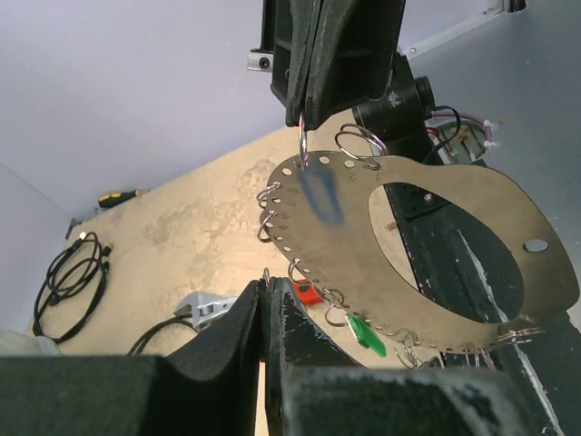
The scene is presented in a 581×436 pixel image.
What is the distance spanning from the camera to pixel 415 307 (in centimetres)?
18.8

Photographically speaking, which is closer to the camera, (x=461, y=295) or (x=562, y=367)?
(x=562, y=367)

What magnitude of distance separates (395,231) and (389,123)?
13.1cm

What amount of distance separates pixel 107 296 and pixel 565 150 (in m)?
0.705

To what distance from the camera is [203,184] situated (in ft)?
2.499

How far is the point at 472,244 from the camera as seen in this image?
1.370ft

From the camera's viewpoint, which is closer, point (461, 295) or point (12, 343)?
point (461, 295)

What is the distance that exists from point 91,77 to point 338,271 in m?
0.733

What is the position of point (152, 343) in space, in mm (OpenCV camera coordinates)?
(-197, 179, 554)

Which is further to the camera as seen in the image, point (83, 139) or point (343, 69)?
point (83, 139)

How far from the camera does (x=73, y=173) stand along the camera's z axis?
0.882 m

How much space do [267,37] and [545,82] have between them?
18.18 inches

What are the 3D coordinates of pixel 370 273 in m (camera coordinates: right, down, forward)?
(0.036, 0.025, 0.178)

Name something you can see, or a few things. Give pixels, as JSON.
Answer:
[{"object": "keyring", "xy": [295, 272]}, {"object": "red-tagged key", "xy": [307, 292]}, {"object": "green-tagged key", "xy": [366, 333]}]

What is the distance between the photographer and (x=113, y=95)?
2.479 ft

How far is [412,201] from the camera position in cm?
48.8

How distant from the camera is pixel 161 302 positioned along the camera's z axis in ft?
1.971

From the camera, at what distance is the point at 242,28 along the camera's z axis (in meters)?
0.680
